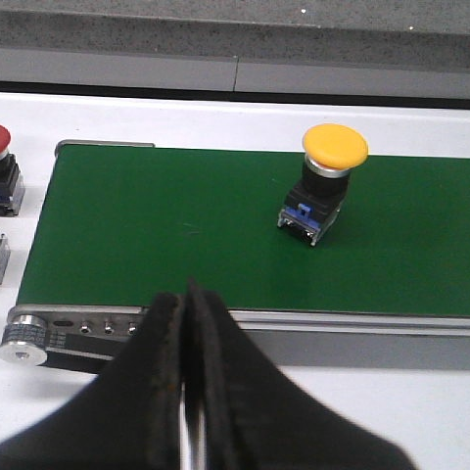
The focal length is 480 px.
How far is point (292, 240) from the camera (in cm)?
32.8
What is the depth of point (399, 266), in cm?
31.7
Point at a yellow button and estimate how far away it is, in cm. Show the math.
Pixel: (336, 146)
Edges: (304, 146), (367, 146)
Span in the image = 367 - 304 = 63 px
Real span ≈ 3.6 cm
Depth = focal length * real span / span in the image = 480 * 3.6 / 63 = 27.4 cm
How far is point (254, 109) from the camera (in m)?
0.55
